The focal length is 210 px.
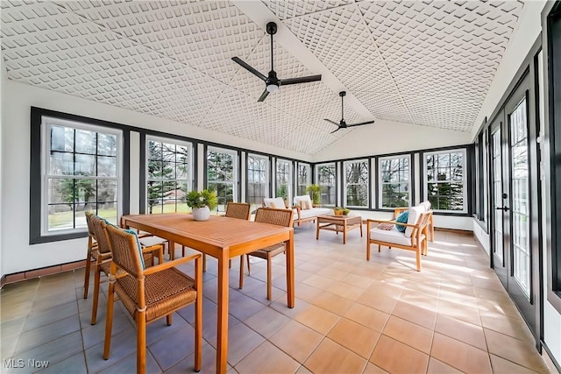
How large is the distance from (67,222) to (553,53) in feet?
17.5

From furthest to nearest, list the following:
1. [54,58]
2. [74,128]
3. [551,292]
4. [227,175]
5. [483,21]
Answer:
[227,175], [74,128], [54,58], [483,21], [551,292]

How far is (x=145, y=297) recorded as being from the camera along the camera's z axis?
134 centimetres

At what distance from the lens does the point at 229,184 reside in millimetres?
5402

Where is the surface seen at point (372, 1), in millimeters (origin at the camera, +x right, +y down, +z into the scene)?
(934, -1894, 2166)

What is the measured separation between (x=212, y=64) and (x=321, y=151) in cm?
540

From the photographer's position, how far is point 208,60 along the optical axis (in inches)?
122

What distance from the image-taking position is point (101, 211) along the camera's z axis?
3463mm

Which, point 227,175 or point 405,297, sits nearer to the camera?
point 405,297

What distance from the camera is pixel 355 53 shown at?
10.0 ft

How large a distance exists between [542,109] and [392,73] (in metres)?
2.31

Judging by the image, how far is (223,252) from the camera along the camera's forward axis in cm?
138

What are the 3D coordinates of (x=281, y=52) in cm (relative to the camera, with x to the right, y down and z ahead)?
(2, -203, 320)

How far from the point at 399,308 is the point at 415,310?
142 mm

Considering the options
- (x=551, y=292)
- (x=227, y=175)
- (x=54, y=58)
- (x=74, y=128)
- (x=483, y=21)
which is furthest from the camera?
(x=227, y=175)

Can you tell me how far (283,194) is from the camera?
721 cm

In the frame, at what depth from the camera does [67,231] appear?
10.2 feet

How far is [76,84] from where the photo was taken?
295cm

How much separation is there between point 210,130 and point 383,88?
3.70 m

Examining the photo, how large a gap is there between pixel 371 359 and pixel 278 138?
5.41 metres

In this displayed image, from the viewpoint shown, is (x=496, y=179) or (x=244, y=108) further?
(x=244, y=108)

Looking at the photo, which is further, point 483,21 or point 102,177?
point 102,177

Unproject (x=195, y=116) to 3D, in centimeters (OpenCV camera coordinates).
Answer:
(-173, -142, 431)
